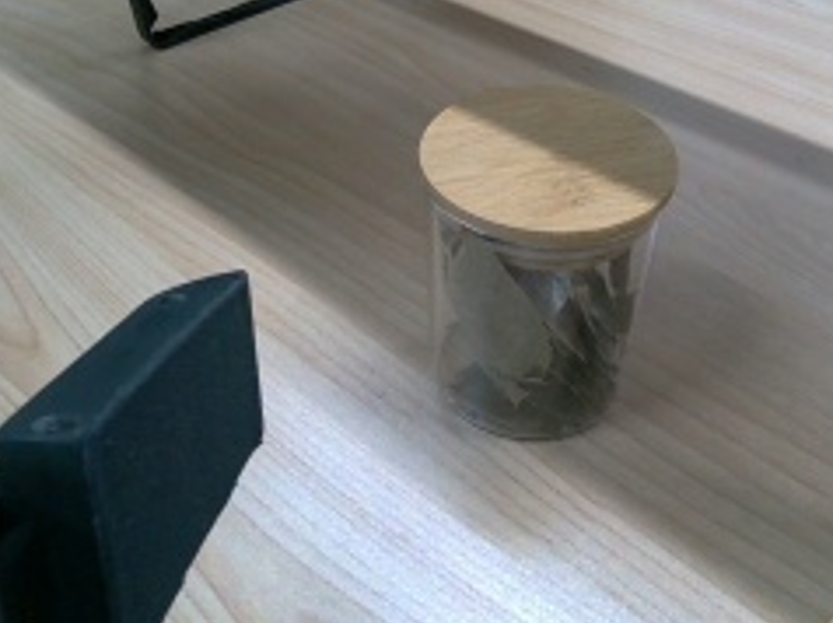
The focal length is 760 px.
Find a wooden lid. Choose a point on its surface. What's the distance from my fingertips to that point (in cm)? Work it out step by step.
Where the fingertips would meet: pixel (555, 312), depth ~ 11.2 cm
Wooden lid: pixel (544, 159), depth ~ 19.6 cm
Forward = object depth - fingertip depth = 19.6 - 11.2 = 8.4 cm
Right of the fingertips ~ 0.4 cm
Down from the fingertips ~ -3.5 cm
Distance = sqrt(forward**2 + right**2 + down**2) = sqrt(8.4**2 + 0.4**2 + (-3.5)**2) = 9.1 cm
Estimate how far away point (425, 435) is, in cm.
23.5
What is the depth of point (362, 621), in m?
0.19
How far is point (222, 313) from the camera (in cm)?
8.8
